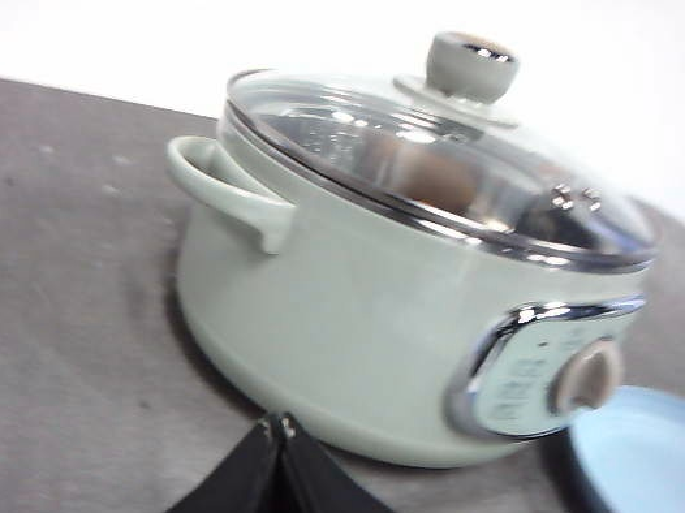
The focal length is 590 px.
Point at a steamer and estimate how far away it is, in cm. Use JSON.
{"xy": [373, 327], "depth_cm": 24.8}
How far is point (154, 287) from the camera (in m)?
0.392
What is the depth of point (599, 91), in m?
0.946
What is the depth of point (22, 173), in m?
0.478
